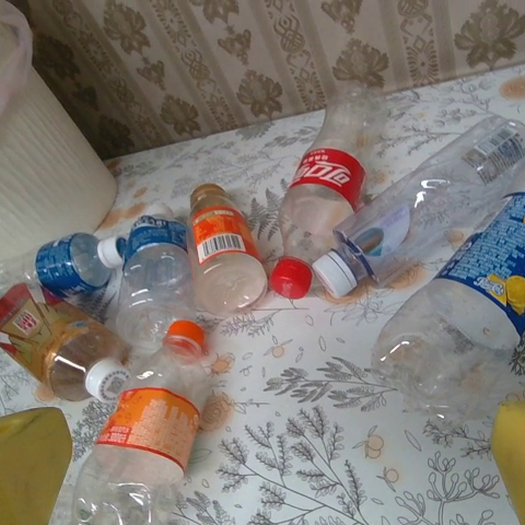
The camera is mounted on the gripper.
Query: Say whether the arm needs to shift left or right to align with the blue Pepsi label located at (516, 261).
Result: right
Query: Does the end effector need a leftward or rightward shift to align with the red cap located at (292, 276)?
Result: right
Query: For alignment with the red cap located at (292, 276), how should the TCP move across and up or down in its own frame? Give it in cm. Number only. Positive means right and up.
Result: [1.3, -6.9]
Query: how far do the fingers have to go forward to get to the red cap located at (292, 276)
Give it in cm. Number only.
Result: 20.7
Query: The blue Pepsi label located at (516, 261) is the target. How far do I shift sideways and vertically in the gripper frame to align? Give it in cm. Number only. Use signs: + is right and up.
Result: [12.9, -2.4]
